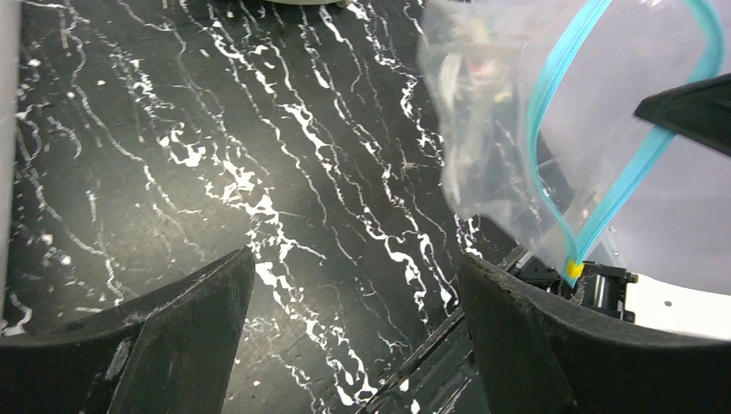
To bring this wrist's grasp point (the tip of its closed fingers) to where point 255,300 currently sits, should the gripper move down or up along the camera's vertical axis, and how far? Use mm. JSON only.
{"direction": "down", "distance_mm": 70}

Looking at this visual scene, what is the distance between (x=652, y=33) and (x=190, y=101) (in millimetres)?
597

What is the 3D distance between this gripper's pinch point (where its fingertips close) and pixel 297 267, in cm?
25.7

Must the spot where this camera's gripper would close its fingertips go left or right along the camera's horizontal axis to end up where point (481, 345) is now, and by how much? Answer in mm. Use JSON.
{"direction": "right", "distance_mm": 41}

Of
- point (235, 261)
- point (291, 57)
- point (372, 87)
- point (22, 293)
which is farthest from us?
point (372, 87)

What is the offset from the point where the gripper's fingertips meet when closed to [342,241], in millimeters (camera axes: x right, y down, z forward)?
(-17, 17, 276)

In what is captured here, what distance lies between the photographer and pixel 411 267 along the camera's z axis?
0.465 m

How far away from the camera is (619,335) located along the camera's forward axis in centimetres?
6.5

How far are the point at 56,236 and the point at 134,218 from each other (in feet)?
0.187

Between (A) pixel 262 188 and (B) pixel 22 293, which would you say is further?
(A) pixel 262 188

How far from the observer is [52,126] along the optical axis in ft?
1.030

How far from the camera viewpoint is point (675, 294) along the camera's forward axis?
39.0 centimetres

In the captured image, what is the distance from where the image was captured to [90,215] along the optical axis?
12.45 inches

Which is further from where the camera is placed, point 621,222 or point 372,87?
point 621,222

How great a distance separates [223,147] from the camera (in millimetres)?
381

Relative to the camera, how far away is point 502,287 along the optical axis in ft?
0.331

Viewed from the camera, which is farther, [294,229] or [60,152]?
[294,229]

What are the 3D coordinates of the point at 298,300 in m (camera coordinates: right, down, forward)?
(-0.063, 0.094, 0.390)

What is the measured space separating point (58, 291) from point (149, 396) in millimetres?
297

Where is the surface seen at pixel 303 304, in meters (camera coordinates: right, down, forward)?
(-0.059, 0.098, 0.391)

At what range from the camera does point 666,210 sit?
0.615m

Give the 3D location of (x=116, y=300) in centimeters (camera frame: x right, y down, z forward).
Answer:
(-20.6, 7.7, 31.4)

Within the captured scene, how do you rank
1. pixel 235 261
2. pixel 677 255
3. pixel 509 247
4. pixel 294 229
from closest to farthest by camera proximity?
pixel 235 261 < pixel 294 229 < pixel 509 247 < pixel 677 255

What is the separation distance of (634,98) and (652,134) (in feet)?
1.131

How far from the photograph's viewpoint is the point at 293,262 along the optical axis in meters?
0.394

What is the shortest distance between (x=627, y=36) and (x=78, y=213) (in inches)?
27.23

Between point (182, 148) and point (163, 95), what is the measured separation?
5.6cm
